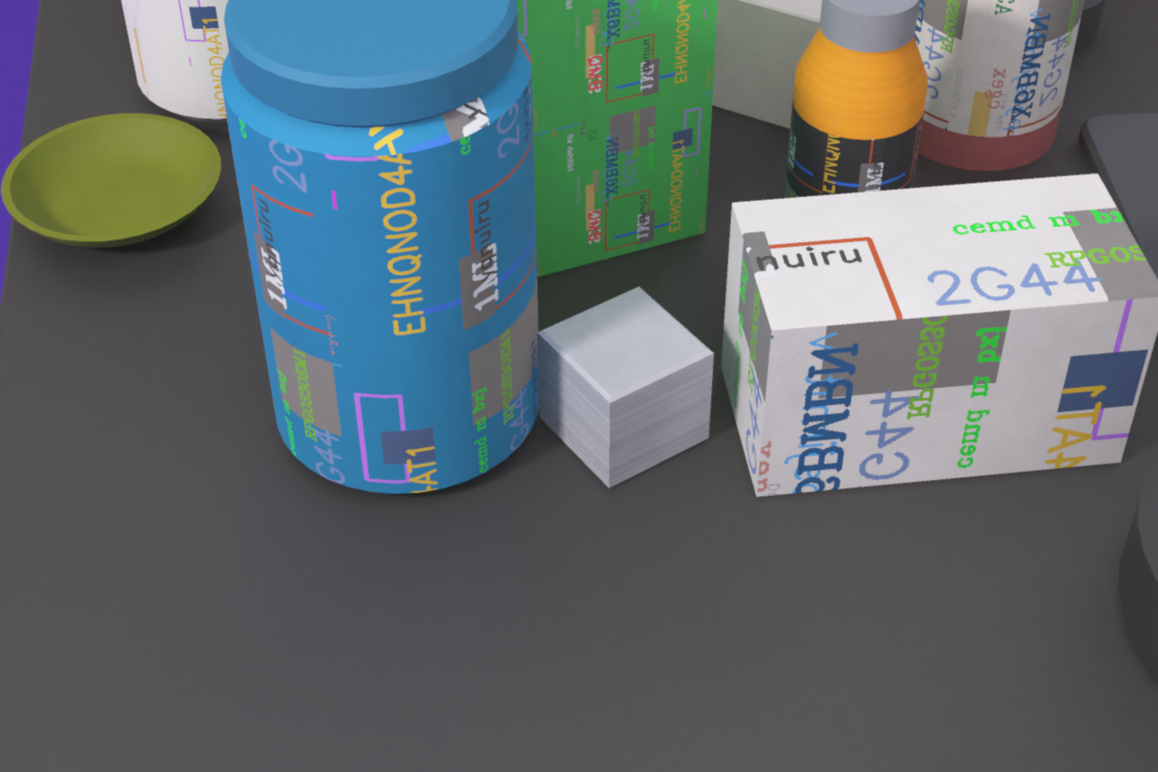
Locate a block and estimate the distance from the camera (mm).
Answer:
(624,385), 523 mm

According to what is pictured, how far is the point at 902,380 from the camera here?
51.5 centimetres

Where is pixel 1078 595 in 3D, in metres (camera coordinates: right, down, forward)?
(0.142, 0.059, 0.513)

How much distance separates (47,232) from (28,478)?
0.104m

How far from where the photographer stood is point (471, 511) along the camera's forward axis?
53.8 centimetres

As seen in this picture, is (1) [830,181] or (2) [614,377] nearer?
(2) [614,377]

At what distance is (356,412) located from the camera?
514 millimetres

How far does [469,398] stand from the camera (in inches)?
20.39

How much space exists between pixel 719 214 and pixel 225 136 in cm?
18.9

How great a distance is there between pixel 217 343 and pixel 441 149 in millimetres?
167

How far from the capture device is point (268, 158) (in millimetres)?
464

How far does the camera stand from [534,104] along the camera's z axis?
0.570 meters

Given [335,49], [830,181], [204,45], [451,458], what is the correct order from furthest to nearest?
1. [204,45]
2. [830,181]
3. [451,458]
4. [335,49]

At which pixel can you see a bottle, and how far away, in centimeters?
(858, 101), 56.5 centimeters

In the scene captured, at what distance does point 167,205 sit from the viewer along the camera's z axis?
2.107 ft

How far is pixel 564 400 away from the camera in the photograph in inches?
21.44

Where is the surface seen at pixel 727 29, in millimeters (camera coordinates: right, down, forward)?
(55, -132, 668)

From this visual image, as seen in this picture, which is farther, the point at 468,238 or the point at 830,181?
the point at 830,181

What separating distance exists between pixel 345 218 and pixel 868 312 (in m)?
0.146
